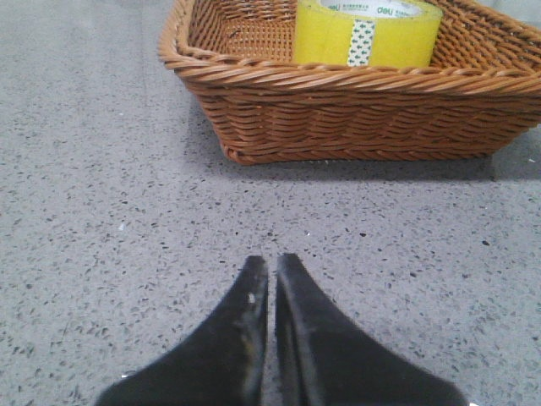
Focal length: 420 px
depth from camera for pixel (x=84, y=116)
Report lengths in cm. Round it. Looks like 28 cm.
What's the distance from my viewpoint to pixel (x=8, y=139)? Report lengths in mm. Roughly 254 mm from the viewpoint.
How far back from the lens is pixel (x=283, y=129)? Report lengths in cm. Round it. 22 cm.
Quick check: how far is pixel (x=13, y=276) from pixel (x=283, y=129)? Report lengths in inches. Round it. Best guess: 5 in.
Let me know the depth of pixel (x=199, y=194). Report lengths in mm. I'd say 220 mm.
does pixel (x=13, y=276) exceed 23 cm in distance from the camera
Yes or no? No.
